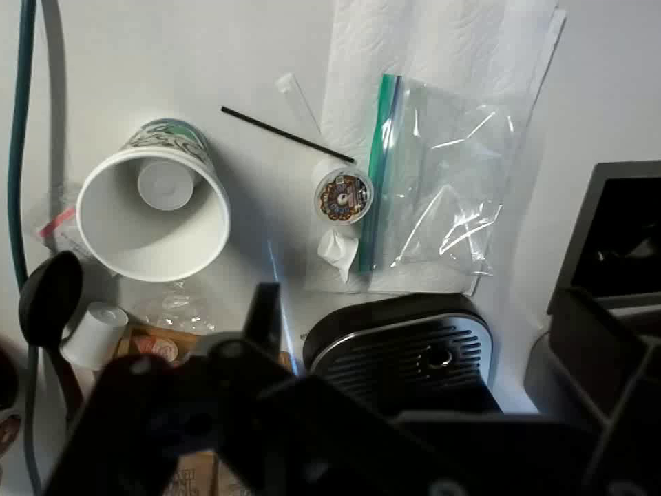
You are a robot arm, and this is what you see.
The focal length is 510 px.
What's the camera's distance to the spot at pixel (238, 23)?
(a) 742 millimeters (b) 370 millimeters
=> (b) 370 millimeters
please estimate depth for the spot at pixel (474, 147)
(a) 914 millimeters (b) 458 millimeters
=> (b) 458 millimeters
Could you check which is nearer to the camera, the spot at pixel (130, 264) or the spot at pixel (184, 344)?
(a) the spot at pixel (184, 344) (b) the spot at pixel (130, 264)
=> (b) the spot at pixel (130, 264)
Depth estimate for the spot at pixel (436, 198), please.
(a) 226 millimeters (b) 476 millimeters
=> (b) 476 millimeters
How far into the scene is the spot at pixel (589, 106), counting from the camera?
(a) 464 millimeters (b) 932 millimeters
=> (a) 464 millimeters
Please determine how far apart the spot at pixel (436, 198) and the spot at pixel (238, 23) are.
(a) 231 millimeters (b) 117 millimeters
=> (a) 231 millimeters
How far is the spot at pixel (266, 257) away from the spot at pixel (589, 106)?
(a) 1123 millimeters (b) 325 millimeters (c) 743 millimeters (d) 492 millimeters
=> (b) 325 millimeters
